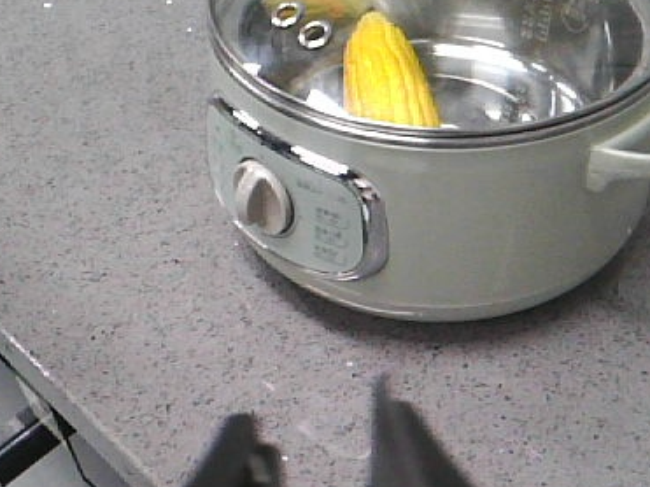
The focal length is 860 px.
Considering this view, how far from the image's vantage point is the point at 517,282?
0.42 meters

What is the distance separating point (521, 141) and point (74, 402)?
0.25 metres

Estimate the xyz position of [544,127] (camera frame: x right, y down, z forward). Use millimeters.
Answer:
(91, -49, 363)

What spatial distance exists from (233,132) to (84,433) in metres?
0.17

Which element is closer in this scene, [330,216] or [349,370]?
[330,216]

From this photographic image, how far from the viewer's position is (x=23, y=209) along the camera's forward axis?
21.19 inches

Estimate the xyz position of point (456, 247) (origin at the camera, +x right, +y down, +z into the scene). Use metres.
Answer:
(0.060, 0.002, 0.396)

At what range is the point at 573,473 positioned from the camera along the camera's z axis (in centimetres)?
40.0

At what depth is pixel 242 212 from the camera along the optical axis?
16.52 inches

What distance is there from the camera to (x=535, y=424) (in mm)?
419

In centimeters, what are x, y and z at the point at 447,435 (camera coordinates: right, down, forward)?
(5.9, 9.2, 41.6)

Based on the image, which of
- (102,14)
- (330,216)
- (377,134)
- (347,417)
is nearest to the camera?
(377,134)

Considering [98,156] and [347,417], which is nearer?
[347,417]

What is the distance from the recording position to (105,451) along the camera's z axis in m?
0.43

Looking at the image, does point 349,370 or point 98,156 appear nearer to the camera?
point 349,370

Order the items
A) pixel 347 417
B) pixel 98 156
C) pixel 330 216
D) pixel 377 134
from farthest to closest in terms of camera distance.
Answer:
pixel 98 156
pixel 347 417
pixel 330 216
pixel 377 134

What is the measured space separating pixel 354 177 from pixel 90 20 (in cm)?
40.9

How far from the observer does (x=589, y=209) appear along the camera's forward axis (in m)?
0.40

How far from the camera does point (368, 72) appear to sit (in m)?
0.47

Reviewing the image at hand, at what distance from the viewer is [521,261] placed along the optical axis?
40.9cm

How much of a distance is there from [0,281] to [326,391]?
0.672ft

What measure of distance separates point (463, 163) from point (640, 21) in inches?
5.44

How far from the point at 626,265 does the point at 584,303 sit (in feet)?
0.13
